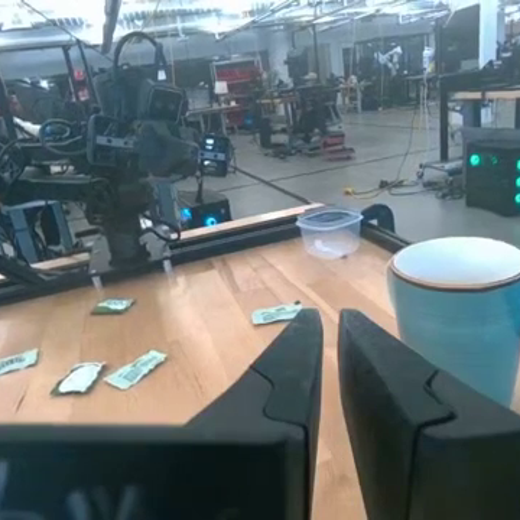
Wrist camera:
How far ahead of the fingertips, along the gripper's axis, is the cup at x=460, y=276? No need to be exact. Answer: 0.19 m
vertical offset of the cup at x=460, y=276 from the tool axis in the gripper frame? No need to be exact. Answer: 0.06 m down
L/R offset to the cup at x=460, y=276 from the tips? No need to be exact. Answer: 0.11 m to the right
